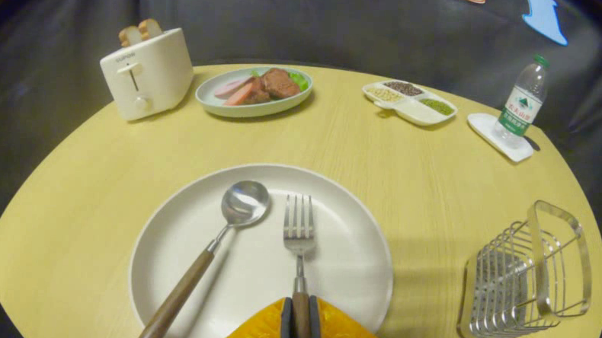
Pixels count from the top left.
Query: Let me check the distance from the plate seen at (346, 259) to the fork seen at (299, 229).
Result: Around 2.0in, point to point.
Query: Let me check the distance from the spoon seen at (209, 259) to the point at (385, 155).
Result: Around 10.2in, point to point.
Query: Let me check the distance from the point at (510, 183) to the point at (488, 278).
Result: Around 9.3in, point to point.
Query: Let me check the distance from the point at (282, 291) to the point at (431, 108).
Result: Around 17.3in, point to point.
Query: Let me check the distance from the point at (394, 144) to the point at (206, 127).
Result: Around 11.3in, point to point.
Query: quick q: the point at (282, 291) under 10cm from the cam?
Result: No.
